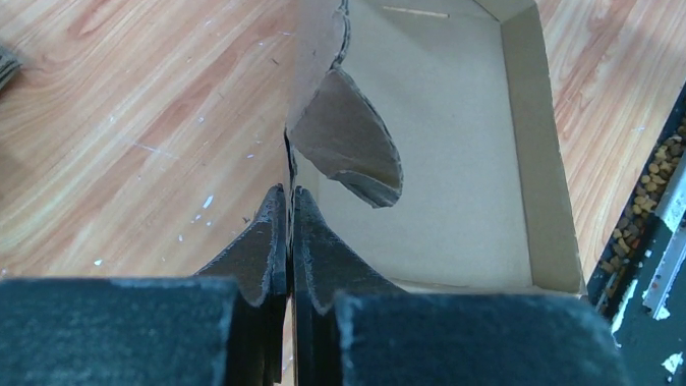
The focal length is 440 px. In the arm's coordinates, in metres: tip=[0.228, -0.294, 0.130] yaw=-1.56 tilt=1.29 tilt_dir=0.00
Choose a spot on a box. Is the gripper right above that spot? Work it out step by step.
Box: pixel (422, 128)
Where the gripper would land: (283, 253)
Error right in the picture ~ 0.088 m
Error up in the picture ~ 0.077 m
Picture right, in the arm's axes = (cos(yaw), sin(yaw)) = (cos(-1.56), sin(-1.56)) = (0.011, -1.000)
Picture up, in the arm's axes = (-sin(yaw), cos(yaw)) = (1.000, 0.011)
Move = error right * picture right + error up * picture up = 0.088 * (0.011, -1.000) + 0.077 * (1.000, 0.011) = (0.078, -0.087) m
New position = tip + move = (0.228, -0.294) + (0.078, -0.087) = (0.306, -0.381) m
Distance to move = sqrt(0.078**2 + (-0.087)**2) = 0.117 m
Lined up (within 0.02 m)? 0.117 >= 0.02, so no
